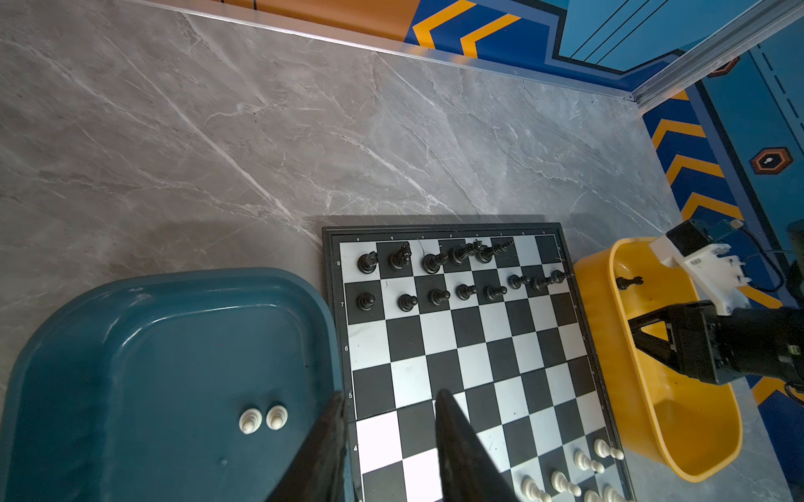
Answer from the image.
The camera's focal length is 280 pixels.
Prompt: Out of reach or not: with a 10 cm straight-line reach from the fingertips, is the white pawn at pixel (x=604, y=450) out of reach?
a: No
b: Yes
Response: b: Yes

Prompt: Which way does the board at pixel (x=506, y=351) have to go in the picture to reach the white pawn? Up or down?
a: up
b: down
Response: b: down

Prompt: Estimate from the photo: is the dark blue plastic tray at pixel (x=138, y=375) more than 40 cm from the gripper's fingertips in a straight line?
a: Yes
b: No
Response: b: No

